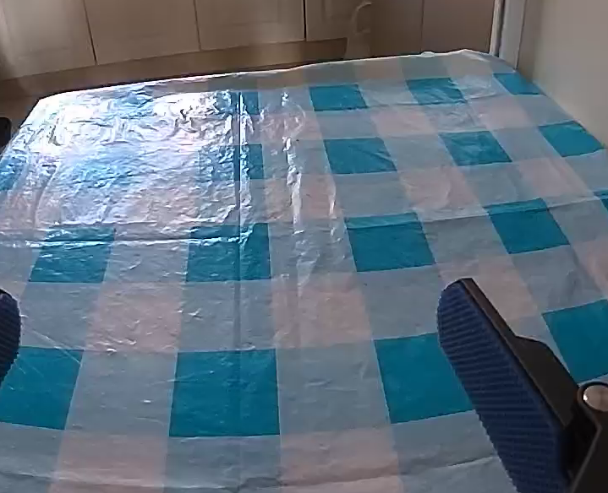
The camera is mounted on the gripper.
distance camera the spot at pixel <218, 398>
Answer in metres. 0.268 m
Depth estimate for the spot at pixel <52, 131>, please. Answer in metres. 0.482 m
Identify whichever of the spot at pixel <550, 95> and the spot at pixel <301, 176> lies farther from the camera. the spot at pixel <550, 95>
If I drew a straight line from the spot at pixel <118, 396> to the spot at pixel <583, 128>, how long would it be (metres)? 0.486 m
How far does the spot at pixel <95, 231> lie from the point of view of this shot (metres)? 0.368 m
Compute the depth of the spot at pixel <118, 396> in camera coordinates. Answer in metres. 0.265 m
distance from camera to the spot at pixel <583, 128> (metres)? 0.476 m
